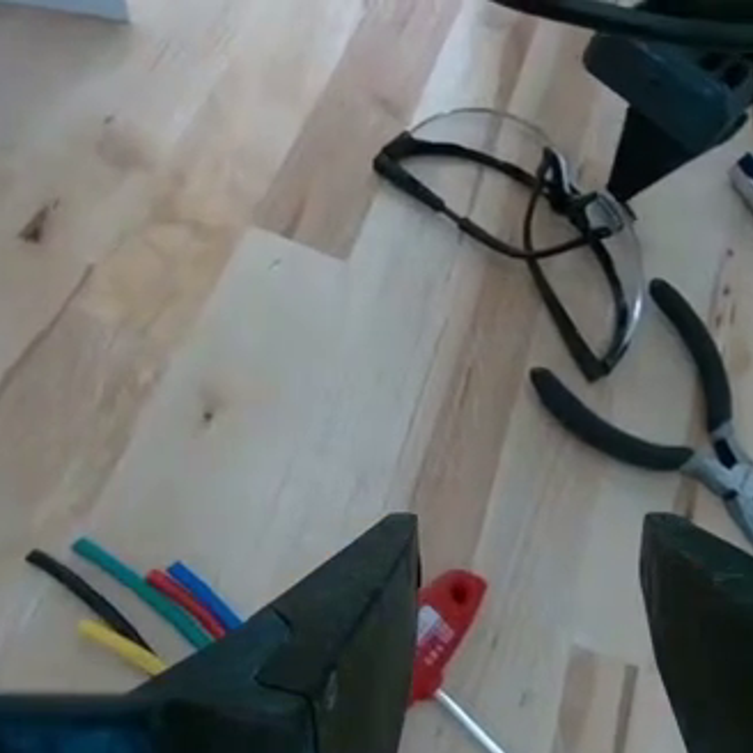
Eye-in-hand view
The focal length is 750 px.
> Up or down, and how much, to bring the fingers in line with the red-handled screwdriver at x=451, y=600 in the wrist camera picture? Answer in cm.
down by 9.3
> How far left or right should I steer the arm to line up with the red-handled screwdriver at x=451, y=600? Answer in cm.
left by 1.8
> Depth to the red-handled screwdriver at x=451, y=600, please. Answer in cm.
26.0
